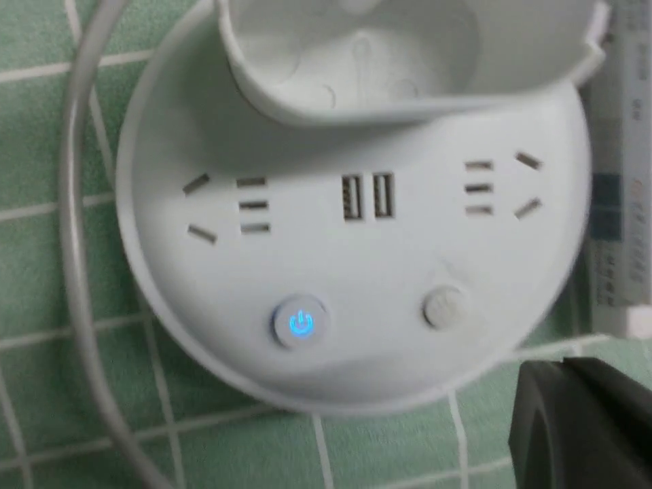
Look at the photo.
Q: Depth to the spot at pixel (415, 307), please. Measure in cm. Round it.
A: 18 cm
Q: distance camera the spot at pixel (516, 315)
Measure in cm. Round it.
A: 18 cm
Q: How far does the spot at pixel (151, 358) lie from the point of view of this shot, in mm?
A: 201 mm
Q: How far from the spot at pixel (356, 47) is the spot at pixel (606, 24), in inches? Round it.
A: 3 in
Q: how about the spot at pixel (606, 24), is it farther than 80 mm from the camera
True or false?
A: true
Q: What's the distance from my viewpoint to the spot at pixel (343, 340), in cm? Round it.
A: 18 cm
